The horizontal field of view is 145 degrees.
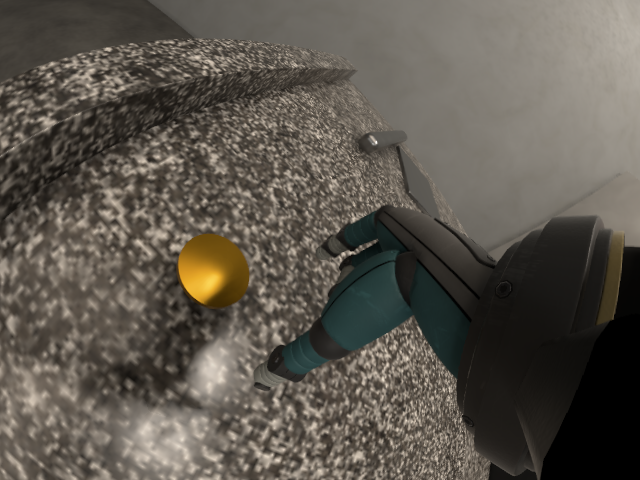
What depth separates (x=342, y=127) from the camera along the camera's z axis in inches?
23.07

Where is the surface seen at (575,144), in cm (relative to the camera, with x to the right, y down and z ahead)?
(223.7, -83.6, 128.6)

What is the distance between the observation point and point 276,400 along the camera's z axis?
19.0 cm

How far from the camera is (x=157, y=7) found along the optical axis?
1.550 meters

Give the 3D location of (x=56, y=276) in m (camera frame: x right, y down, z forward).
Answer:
(-0.187, 0.026, 0.108)

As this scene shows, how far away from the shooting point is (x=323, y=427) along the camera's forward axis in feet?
0.670

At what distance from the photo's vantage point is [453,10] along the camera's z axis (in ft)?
3.698

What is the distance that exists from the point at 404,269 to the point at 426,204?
2.498 ft

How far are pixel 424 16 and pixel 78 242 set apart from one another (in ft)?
7.260

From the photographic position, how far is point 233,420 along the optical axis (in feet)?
0.513

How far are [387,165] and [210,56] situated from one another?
0.562m

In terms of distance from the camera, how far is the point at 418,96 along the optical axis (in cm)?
166.2

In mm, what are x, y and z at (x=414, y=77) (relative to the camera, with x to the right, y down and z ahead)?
(728, -1252, 1579)

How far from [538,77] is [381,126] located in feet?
5.618

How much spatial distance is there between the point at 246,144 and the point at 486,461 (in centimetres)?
95.8

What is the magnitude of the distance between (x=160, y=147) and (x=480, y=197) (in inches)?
94.61

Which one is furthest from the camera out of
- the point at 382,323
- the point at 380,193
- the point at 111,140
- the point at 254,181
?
the point at 380,193

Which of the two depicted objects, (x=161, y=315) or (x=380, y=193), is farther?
(x=380, y=193)

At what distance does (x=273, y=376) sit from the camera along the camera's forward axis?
0.338ft

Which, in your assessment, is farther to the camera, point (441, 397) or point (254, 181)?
point (441, 397)

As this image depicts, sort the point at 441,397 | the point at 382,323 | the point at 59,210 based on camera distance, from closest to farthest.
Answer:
the point at 382,323, the point at 59,210, the point at 441,397

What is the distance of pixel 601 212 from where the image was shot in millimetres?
1212

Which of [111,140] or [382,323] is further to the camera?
[111,140]
